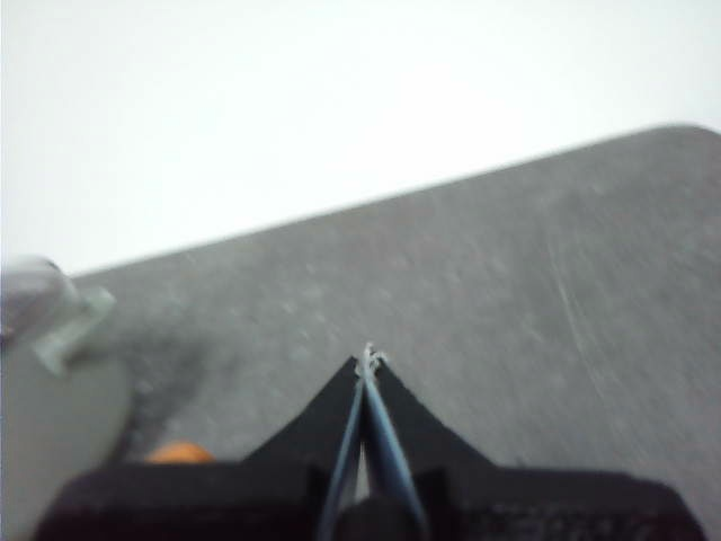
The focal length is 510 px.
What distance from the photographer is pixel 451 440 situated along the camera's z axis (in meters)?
0.088

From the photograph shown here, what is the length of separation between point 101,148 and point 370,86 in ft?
1.298

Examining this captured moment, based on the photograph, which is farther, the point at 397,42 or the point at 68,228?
the point at 68,228

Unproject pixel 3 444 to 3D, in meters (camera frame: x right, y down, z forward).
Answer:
(-0.224, 0.108, 0.310)

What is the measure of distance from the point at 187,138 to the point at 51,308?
1.400 ft

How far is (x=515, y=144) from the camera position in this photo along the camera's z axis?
2.398 feet

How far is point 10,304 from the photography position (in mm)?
436

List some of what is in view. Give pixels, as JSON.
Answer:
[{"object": "potato", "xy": [178, 454]}]

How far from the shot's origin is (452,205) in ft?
2.212

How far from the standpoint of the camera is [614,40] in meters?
0.663

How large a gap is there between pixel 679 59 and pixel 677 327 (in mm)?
483

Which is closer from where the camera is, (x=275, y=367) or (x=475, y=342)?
(x=475, y=342)

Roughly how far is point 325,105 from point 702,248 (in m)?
0.485

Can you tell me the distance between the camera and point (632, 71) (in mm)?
682

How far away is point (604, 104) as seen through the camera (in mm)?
703

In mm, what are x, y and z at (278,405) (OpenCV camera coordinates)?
(-73, 110, 408)

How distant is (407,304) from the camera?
48.9 centimetres

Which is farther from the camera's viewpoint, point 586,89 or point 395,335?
point 586,89
